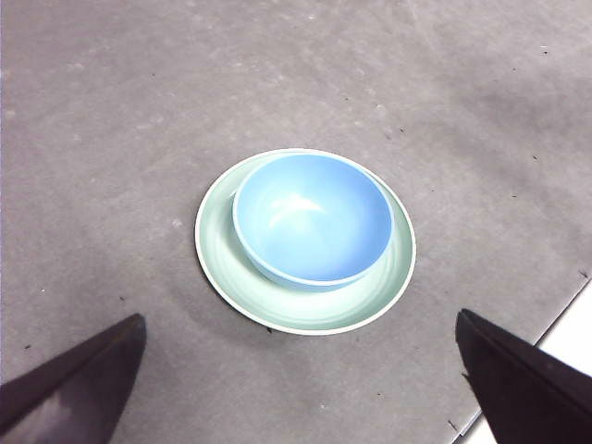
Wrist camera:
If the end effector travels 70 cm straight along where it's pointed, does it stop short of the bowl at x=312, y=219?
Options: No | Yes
No
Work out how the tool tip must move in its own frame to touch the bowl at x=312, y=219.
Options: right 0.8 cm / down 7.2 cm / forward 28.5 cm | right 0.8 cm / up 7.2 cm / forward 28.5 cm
right 0.8 cm / down 7.2 cm / forward 28.5 cm
